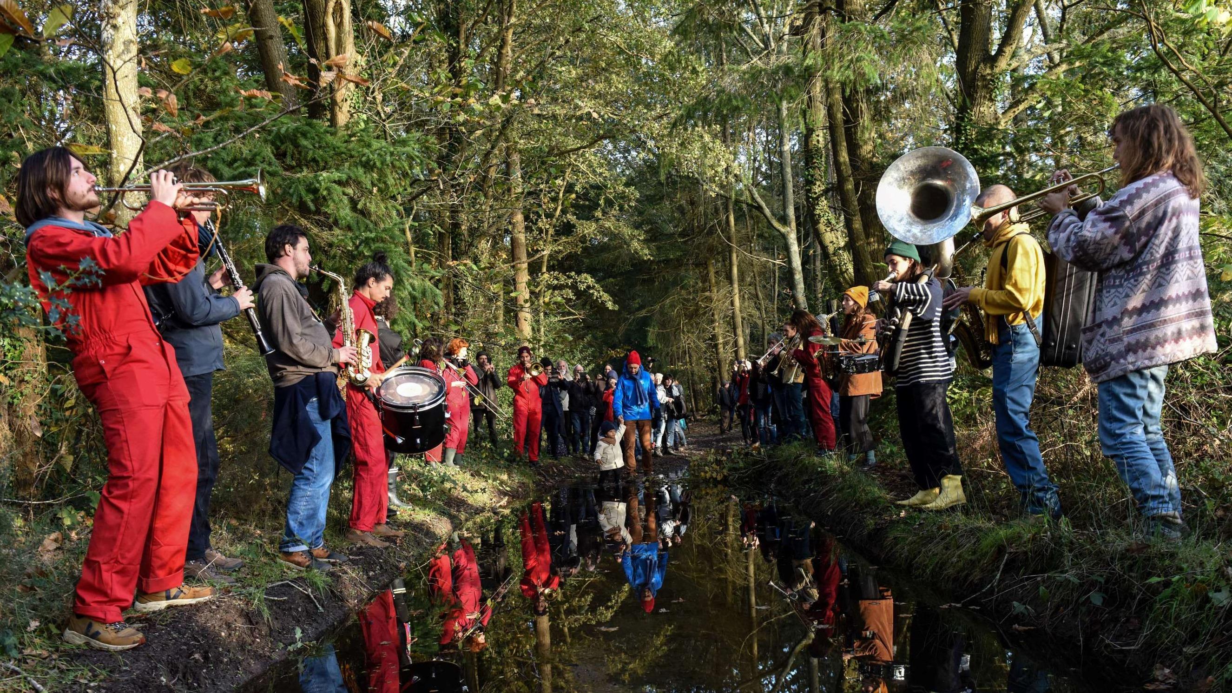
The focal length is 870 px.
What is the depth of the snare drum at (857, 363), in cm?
709.6
